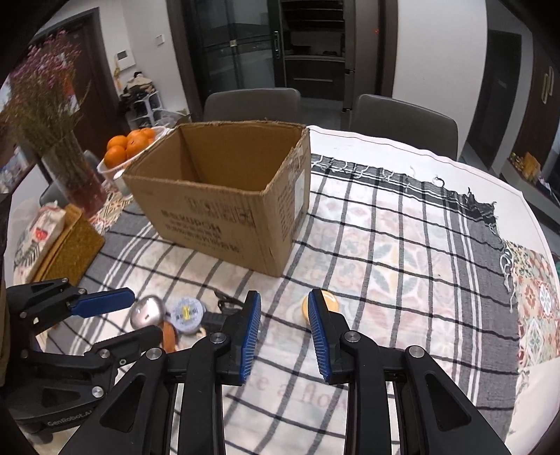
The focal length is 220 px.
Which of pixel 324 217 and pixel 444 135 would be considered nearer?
pixel 324 217

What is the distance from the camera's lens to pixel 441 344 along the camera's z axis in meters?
0.20

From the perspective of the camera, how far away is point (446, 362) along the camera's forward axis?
0.19m

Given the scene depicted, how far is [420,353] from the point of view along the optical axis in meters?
0.06

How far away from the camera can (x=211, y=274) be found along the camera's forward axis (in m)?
0.30

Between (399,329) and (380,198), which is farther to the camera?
(380,198)

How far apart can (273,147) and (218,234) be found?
0.481 ft

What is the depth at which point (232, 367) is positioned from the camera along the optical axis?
0.07 m

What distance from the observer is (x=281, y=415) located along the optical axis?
181 millimetres

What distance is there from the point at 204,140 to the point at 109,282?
0.31m

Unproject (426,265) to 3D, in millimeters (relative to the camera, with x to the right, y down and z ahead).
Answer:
(221, 38, 279)

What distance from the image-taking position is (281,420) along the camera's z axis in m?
0.18

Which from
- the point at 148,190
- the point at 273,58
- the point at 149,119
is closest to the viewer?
the point at 148,190

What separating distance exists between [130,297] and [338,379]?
6.51 inches

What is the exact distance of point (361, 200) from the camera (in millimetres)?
371

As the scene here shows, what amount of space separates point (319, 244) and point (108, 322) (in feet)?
1.23

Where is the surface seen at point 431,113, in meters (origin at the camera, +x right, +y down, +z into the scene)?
(0.466, -0.401, 0.471)
